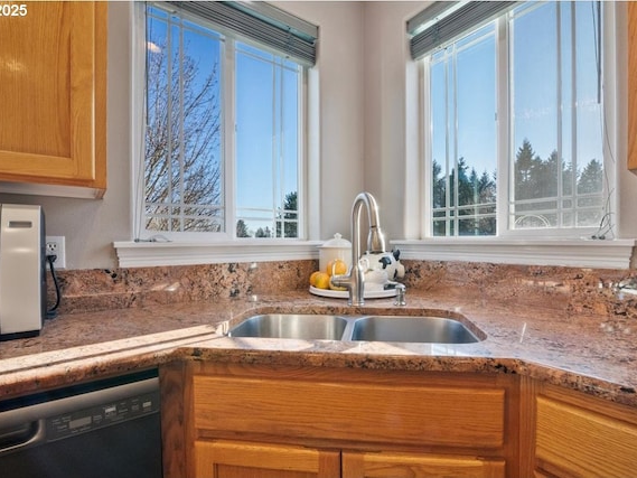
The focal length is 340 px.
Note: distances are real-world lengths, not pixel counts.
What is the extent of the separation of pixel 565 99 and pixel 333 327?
128 cm

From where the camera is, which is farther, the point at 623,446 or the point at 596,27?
the point at 596,27

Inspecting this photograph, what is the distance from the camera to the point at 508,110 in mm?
1471

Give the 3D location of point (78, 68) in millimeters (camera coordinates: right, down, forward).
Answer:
(-659, -470, 962)

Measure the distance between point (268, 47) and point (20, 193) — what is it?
4.08 ft

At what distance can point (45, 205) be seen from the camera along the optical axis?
120cm

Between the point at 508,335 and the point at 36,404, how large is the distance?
1.09 meters

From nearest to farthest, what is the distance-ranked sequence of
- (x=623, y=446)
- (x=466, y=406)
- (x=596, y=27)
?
1. (x=623, y=446)
2. (x=466, y=406)
3. (x=596, y=27)

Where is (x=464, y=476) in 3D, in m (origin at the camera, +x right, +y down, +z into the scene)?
(0.33, 0.53, 0.74)

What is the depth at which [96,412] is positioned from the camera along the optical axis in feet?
2.42

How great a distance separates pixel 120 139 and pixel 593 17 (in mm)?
1824

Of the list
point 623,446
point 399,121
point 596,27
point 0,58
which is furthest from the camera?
point 399,121

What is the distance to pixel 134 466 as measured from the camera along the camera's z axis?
30.8 inches

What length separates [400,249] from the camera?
1.78 m

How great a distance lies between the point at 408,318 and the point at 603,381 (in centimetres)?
72

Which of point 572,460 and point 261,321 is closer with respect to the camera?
point 572,460

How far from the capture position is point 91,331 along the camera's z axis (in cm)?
98

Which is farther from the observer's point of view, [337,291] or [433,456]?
[337,291]

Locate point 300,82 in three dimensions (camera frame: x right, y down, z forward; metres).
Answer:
(-0.10, -0.90, 1.94)

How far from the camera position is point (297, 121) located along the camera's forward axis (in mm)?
1941

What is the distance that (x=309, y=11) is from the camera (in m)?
1.82

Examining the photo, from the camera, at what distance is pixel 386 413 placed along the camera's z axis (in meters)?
0.78

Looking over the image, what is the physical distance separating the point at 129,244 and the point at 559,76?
1801mm
